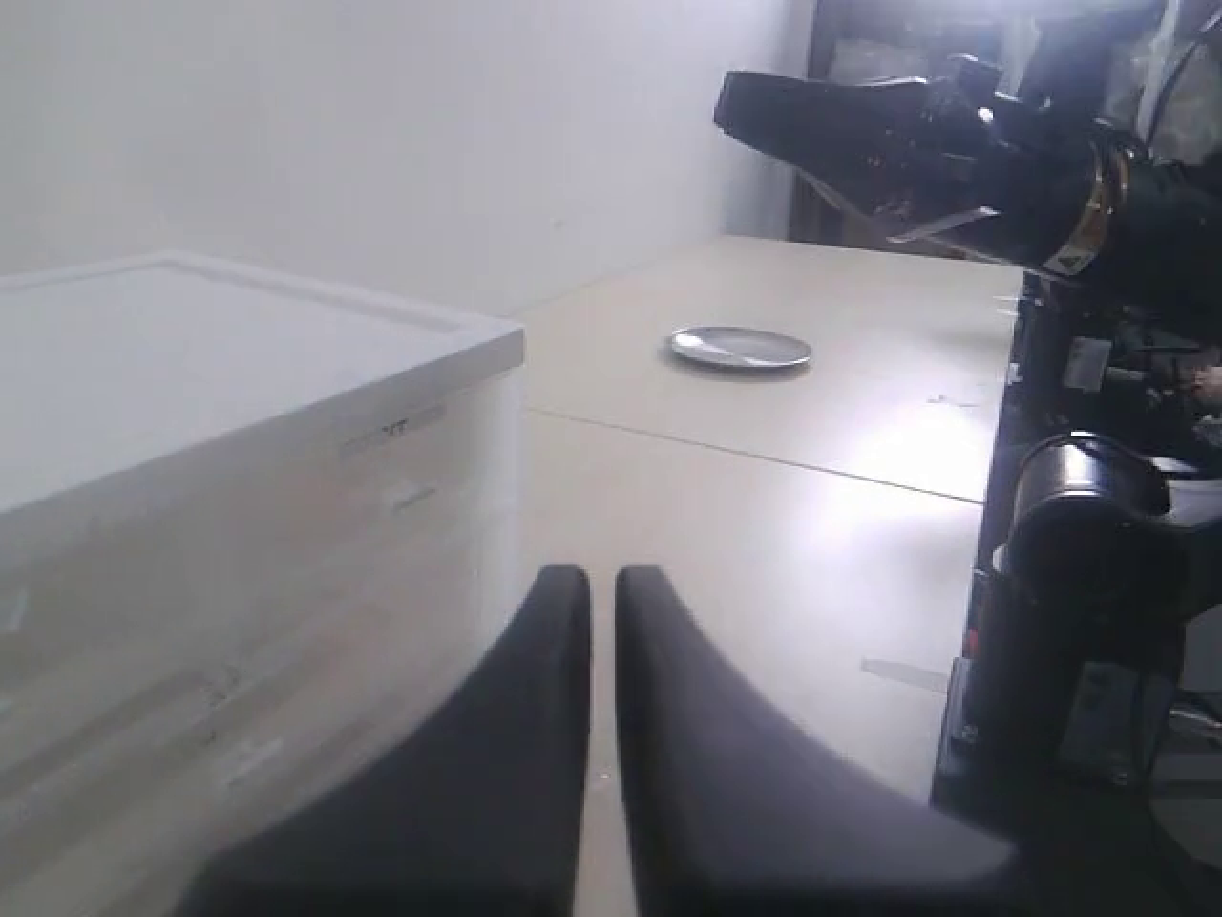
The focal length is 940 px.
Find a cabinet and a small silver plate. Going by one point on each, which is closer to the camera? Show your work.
Cabinet: pixel (210, 440), depth ≈ 33.1 cm
Small silver plate: pixel (737, 344), depth ≈ 121.8 cm
Comparison: 33.1 < 121.8
Closer: cabinet
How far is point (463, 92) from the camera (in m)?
1.060
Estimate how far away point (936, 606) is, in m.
0.659
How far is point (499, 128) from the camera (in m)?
1.141
